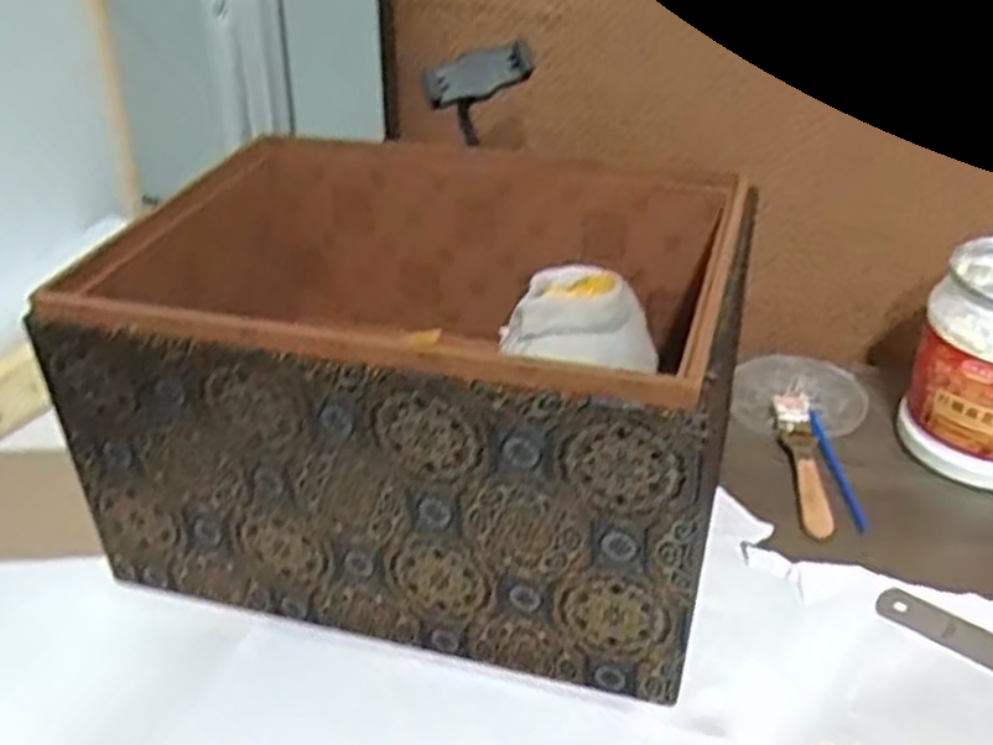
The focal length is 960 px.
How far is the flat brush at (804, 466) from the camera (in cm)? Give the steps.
Opposite edges: (787, 393), (819, 540)
True span across the view ≈ 10.7 cm
Span in the image = √((819 − 787)² + (540 − 393)²) = 150 px
Depth = focal length × true span ÷ span in the image = 960 × 10.7 ÷ 150 = 68.5 cm
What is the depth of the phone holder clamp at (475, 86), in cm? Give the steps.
Opposite edges: (517, 37), (447, 108)
True span across the view ≈ 7.0 cm
Span in the image = √((517 − 447)² + (108 − 37)²) = 100 px
Depth = focal length × true span ÷ span in the image = 960 × 7.0 ÷ 100 = 67.2 cm
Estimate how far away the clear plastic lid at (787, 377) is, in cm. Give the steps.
Opposite edges: (731, 394), (869, 397)
True span across the view ≈ 10.6 cm
Span in the image = √((869 − 731)² + (397 − 394)²) = 138 px
Depth = focal length × true span ÷ span in the image = 960 × 10.6 ÷ 138 = 73.7 cm
